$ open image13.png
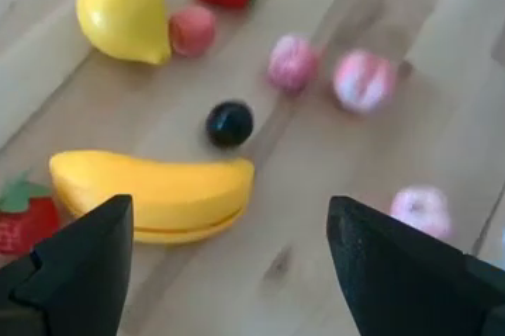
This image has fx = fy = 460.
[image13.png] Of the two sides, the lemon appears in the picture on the left.
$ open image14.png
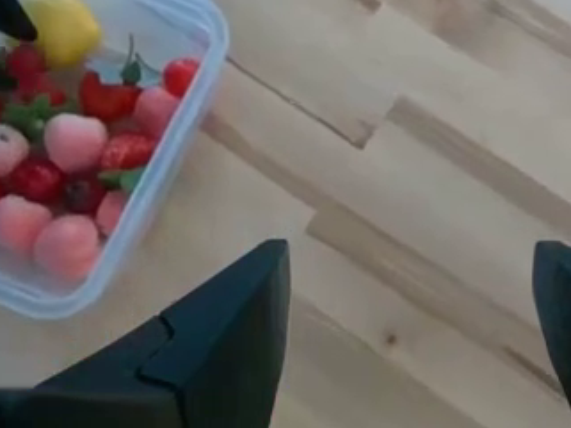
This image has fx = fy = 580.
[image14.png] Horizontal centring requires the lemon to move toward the right.
